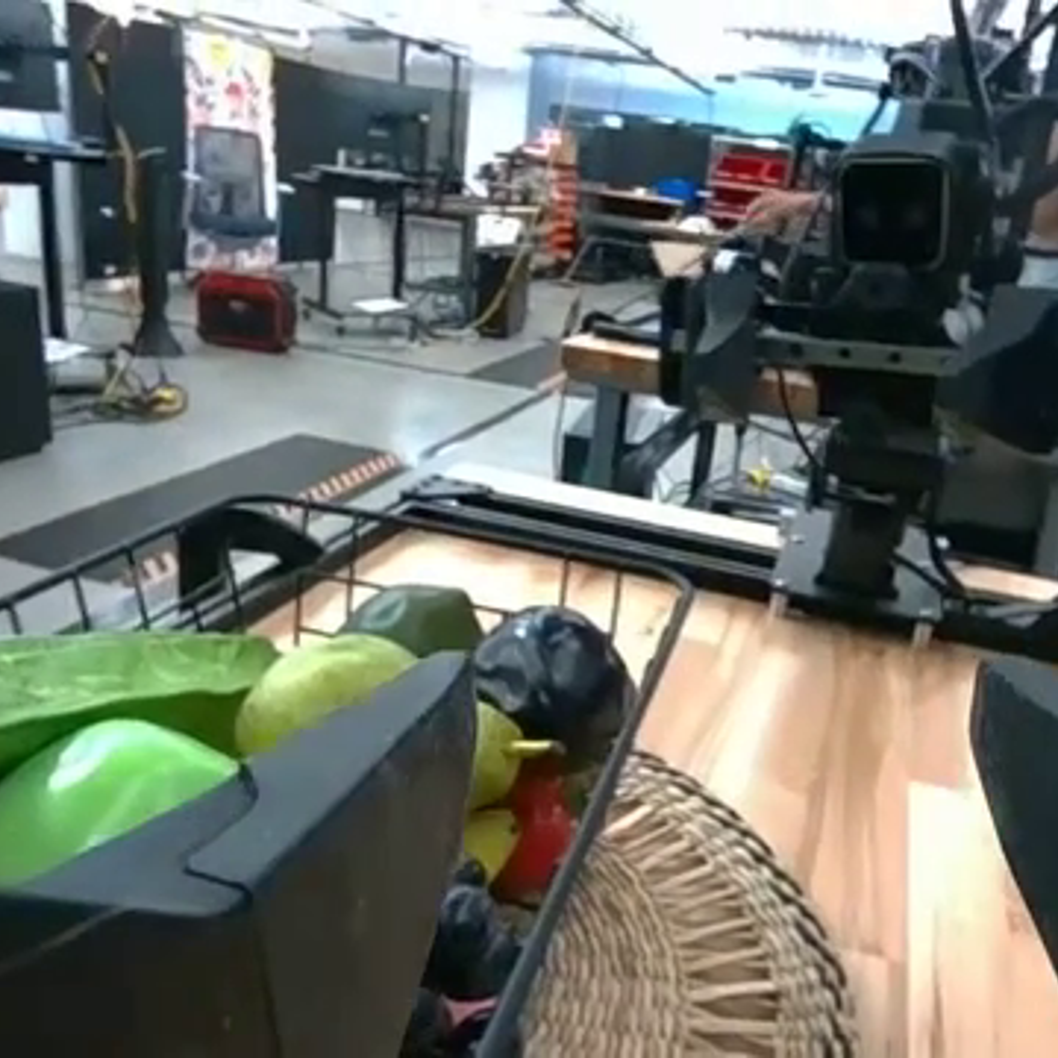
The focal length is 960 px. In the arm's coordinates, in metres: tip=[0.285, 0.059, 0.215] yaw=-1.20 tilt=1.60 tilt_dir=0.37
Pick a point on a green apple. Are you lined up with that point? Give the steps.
Green apple: pixel (95, 800)
Spot straight below the gripper: below the image
Error right in the image ≈ -0.141 m
Error up in the image ≈ 0.107 m
Image right, in the arm's axes = (cos(yaw), sin(yaw)) = (cos(-1.20), sin(-1.20)) = (0.362, -0.932)
Image up, in the arm's axes = (-sin(yaw), cos(yaw)) = (0.932, 0.362)
Move = error right · image right + error up · image up = -0.141 · (0.362, -0.932) + 0.107 · (0.932, 0.362) = (0.049, 0.170) m
Target = tip + move = (0.285, 0.059) + (0.049, 0.170) = (0.334, 0.229) m
Length of the move = √(0.049² + 0.170²) = 0.177 m
Lined up (within 0.02 m)? 0.177 ≥ 0.02, so no
